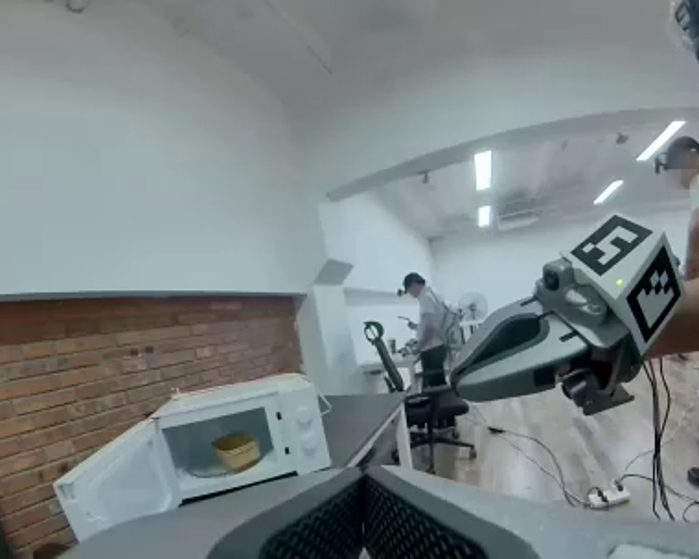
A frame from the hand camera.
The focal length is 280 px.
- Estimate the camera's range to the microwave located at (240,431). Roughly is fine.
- Approx. 0.8 m
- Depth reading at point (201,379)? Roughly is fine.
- Approx. 1.2 m
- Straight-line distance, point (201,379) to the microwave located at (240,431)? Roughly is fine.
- Approx. 0.5 m
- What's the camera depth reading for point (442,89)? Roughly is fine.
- Approx. 1.7 m
